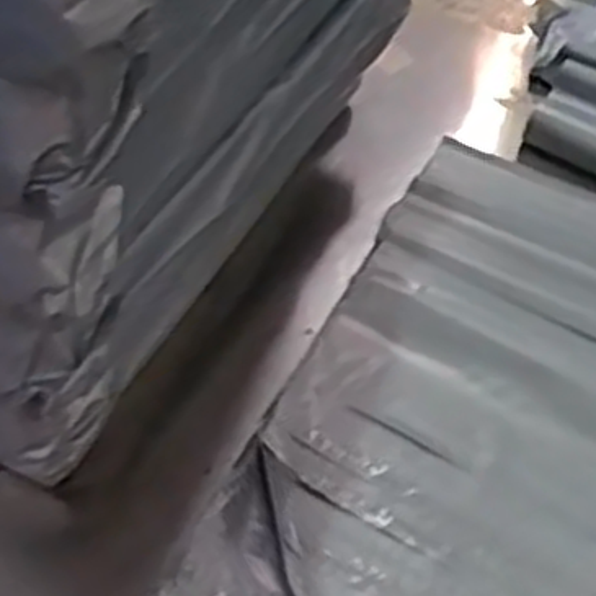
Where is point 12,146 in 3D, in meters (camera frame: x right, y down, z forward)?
(-0.158, -0.084, 0.591)

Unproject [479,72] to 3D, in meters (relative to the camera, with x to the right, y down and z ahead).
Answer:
(0.239, -0.297, 1.428)

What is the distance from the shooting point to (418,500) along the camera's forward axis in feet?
3.032

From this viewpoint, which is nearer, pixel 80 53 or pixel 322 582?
pixel 80 53

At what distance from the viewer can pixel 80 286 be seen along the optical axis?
683 mm

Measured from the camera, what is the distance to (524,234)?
1.135 metres

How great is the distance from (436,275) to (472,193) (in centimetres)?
15.3

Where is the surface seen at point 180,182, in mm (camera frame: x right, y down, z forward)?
(-89, -88, 819)

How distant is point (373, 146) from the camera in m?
1.361

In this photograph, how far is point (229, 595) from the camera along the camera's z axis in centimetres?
84.7

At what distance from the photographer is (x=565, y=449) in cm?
97.2

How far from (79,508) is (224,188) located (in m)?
0.296

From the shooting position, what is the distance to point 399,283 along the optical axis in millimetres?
1049

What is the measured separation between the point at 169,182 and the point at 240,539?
11.41 inches

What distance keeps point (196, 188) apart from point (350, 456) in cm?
26.3

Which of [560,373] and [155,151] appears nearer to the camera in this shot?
[155,151]

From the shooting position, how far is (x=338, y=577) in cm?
86.6

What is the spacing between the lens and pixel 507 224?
1139mm

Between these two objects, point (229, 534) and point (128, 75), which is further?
point (229, 534)

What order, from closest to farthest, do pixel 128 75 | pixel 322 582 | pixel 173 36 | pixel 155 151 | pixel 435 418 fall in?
1. pixel 128 75
2. pixel 173 36
3. pixel 155 151
4. pixel 322 582
5. pixel 435 418

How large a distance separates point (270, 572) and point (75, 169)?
399 millimetres

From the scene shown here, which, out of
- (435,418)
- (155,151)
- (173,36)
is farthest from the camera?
(435,418)

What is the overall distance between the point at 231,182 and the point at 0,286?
0.849 ft
